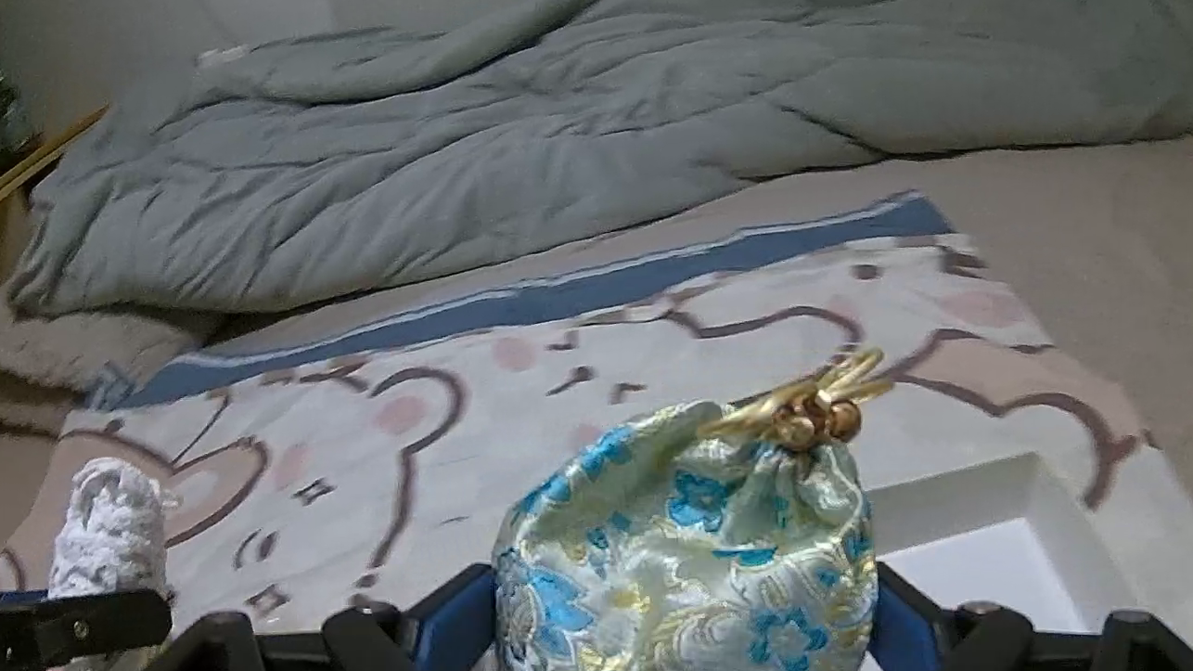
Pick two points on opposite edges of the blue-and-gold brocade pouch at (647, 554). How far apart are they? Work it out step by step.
Physical size ≈ 6.9 cm
Edges: (493, 554), (875, 554)
Size in pixels = 875 − 493 = 382 px
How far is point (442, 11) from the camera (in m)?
1.012
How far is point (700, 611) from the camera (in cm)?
10.9
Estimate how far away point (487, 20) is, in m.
0.908
